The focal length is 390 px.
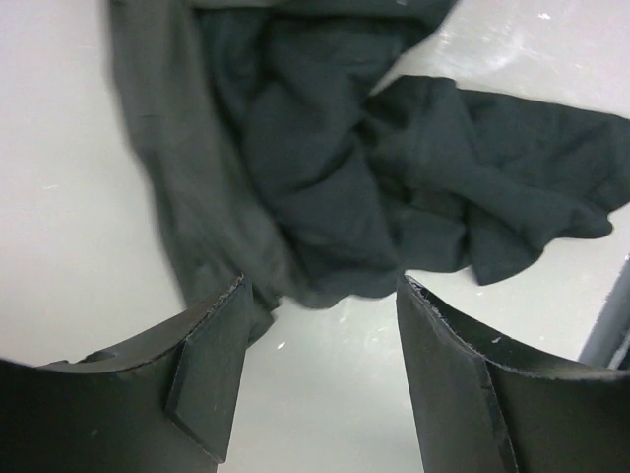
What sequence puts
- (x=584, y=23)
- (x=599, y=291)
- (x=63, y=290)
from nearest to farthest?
(x=584, y=23) → (x=599, y=291) → (x=63, y=290)

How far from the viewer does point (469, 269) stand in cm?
29.4

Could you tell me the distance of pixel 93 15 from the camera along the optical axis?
0.277 metres

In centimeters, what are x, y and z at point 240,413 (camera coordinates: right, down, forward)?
(-6.9, 15.3, 33.2)

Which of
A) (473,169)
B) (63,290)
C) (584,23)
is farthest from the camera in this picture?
(63,290)

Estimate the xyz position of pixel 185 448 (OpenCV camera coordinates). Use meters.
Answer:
(-0.029, 0.045, 0.081)

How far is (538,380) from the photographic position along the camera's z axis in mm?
49

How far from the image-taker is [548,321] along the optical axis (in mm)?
298

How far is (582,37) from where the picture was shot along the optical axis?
10.14 inches

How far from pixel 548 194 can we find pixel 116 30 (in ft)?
0.919

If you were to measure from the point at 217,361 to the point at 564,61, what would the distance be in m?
0.295

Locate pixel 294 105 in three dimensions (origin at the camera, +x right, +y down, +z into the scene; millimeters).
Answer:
(-13, -67, 196)

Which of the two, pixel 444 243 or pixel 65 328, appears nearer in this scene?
pixel 444 243

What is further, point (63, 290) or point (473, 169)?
point (63, 290)

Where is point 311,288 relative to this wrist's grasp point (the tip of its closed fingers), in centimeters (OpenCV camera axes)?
(-0.6, 1.2, 8.4)

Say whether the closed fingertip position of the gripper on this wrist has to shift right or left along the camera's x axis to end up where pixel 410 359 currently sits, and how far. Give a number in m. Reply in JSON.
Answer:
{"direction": "right", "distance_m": 0.028}

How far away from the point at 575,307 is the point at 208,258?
28.0 centimetres

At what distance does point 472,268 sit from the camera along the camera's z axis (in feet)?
0.962

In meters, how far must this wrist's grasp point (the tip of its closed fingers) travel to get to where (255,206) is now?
0.081

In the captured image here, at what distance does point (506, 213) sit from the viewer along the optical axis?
9.22 inches

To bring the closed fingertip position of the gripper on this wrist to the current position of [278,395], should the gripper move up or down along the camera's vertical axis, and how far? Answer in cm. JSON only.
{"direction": "down", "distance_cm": 11.6}

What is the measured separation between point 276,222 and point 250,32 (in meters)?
0.100

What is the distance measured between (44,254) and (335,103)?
0.279m

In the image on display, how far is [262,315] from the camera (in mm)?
276

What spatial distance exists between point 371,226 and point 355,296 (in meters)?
0.045

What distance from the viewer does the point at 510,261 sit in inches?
10.94

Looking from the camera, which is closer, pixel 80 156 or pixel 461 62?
pixel 461 62
